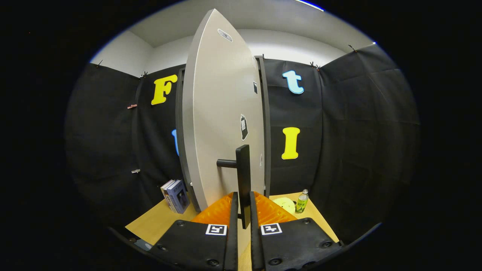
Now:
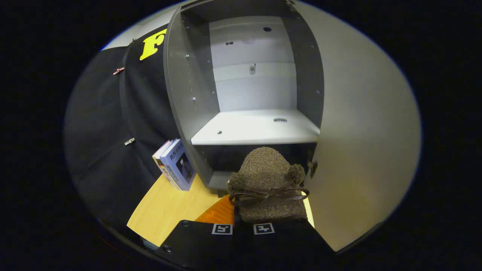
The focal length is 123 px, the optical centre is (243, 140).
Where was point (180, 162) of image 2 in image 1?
[179, 194]
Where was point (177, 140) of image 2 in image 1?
[179, 180]
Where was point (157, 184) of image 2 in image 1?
[156, 207]
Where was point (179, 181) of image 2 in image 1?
[177, 206]
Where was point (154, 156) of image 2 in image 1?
[162, 187]
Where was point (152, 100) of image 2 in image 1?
[159, 143]
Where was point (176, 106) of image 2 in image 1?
[185, 165]
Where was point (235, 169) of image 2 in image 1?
hidden
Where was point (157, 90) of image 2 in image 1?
[164, 136]
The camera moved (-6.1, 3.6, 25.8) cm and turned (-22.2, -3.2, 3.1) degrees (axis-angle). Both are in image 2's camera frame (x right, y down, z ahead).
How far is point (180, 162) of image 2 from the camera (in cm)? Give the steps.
Match in image 1: (179, 194)
Lens distortion: too large to triangulate
Depth by eye ≈ 50.4 cm
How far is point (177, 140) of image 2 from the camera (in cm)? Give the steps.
Match in image 1: (179, 180)
Lens distortion: too large to triangulate
Depth by eye ≈ 51.9 cm
